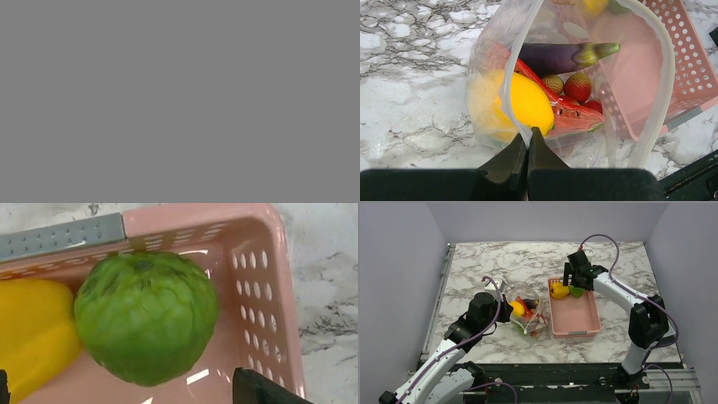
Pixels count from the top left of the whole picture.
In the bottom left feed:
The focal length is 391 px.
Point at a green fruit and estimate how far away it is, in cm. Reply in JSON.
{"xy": [146, 317], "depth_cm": 17.9}
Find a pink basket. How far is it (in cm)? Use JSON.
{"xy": [268, 277], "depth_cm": 17.5}
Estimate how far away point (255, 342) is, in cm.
21.4
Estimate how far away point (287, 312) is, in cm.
16.8
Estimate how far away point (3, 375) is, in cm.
14.6
